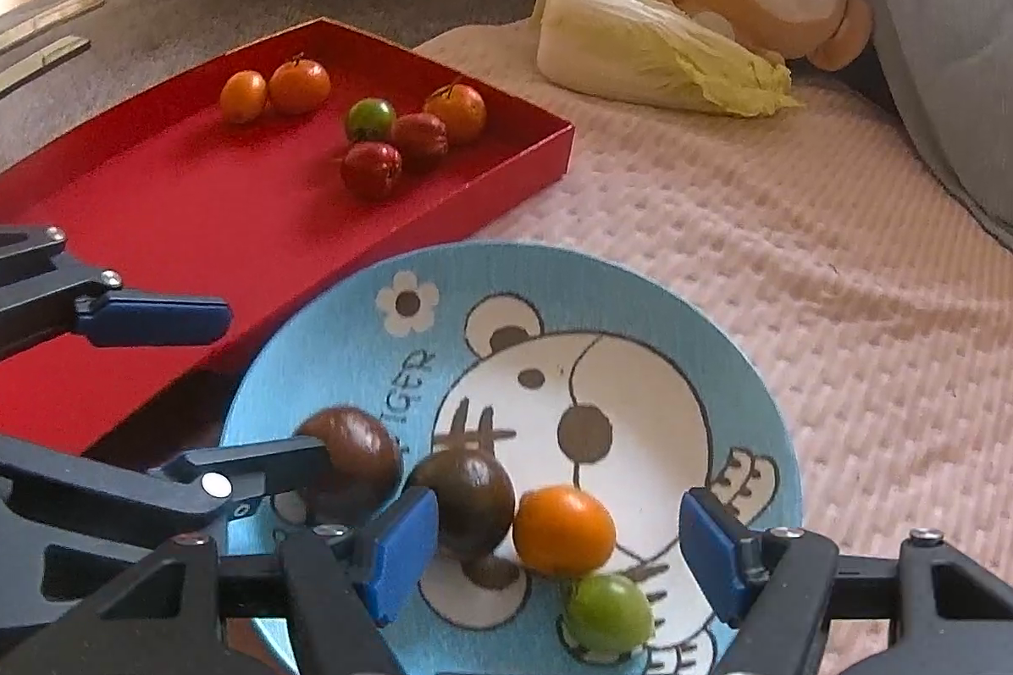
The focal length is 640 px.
Q1. Would a small pan to the right move the red tray at (172, 198) closer to the edge of the picture?
[a] yes
[b] no
A1. a

Q2. Someone ordered these by distance from the lens, farthest first: the glossy red fruit at (370, 168), then the orange at (562, 527). Is that correct or wrong?
[a] correct
[b] wrong
A2. a

Q3. If you packed items into a bag while scanning the picture left to right, would the orange at (562, 527) go in after the glossy red fruit at (370, 168)?
[a] yes
[b] no
A3. a

Q4. If you stuck a marker halfway between the orange at (562, 527) and the glossy red fruit at (370, 168), which side of the marker would the orange at (562, 527) be on, right or left?
[a] left
[b] right
A4. b

